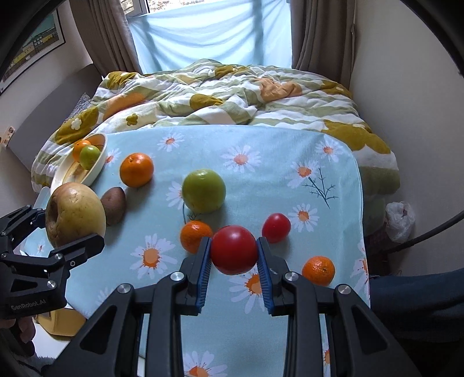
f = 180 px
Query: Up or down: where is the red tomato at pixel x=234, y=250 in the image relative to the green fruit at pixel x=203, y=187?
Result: Down
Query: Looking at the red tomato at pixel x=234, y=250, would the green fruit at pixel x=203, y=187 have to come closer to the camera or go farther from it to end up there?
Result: Closer
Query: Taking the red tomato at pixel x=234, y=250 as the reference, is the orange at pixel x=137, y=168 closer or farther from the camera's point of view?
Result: Farther
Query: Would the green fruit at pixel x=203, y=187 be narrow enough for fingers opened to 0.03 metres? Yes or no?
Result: No
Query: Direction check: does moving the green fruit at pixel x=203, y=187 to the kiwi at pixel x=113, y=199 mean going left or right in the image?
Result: Left
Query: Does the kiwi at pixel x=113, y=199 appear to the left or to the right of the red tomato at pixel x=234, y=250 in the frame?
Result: Left
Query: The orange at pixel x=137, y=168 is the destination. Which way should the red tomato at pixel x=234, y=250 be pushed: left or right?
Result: Left
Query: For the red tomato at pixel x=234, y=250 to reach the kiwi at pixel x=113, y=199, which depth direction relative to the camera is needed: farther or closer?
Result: Farther
